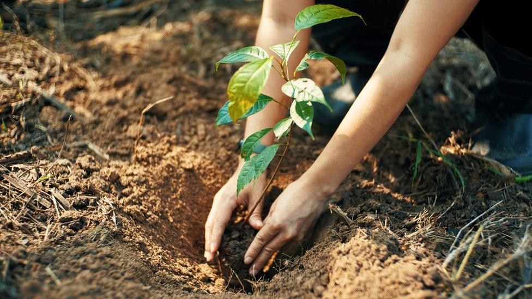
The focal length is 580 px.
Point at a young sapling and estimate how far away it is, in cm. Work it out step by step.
Position in the image: (292, 87)
Opposite edges: (243, 221), (319, 4)
Size in pixels = sqrt((319 - 243)**2 + (221 - 4)**2) = 230 px
Actual size ~ 33.0 cm
Distance = focal length * actual size / size in pixels = 580 * 33.0 / 230 = 83.2 cm
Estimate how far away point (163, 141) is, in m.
1.129
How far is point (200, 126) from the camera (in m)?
1.187
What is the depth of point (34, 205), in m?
0.931
